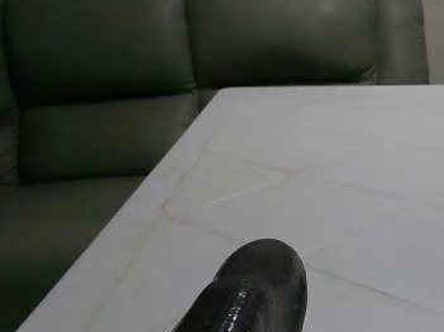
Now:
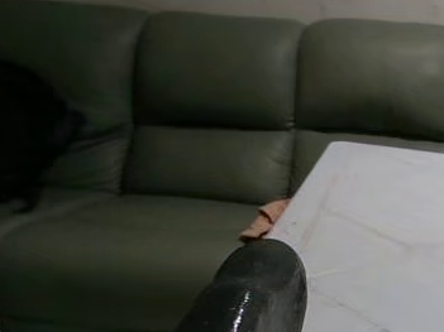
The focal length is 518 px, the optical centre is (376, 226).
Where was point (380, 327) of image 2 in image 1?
hidden
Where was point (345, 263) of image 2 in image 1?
[223, 196]
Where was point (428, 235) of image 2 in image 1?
[311, 160]
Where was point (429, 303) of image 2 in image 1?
[303, 218]
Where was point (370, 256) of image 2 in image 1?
[248, 187]
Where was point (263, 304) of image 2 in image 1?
on the gripper
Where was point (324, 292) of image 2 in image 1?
[197, 224]
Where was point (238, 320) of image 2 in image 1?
on the gripper
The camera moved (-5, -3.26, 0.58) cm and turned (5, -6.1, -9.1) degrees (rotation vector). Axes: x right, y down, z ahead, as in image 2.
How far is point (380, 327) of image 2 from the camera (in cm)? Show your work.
In image 1: hidden, so can't triangulate
Depth by eye ≈ 32.3 cm
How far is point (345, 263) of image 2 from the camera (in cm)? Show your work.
In image 1: (223, 196)
Lens distortion: small
With the camera's turn undone = (223, 196) rotated by (-5, 6.1, 9.1) degrees = (284, 222)
Shift in x = 284 - 345 = -61 px
Pixels from centre = 284 - 376 = -92 px
Depth = (focal length × move right - pixels from centre × move ahead) / shift = (518 × (-5) - (-92) × 0.58) / (-61) = (-2590 - (-53.36)) / (-61) = -2536.64 / (-61) = 41.6 cm
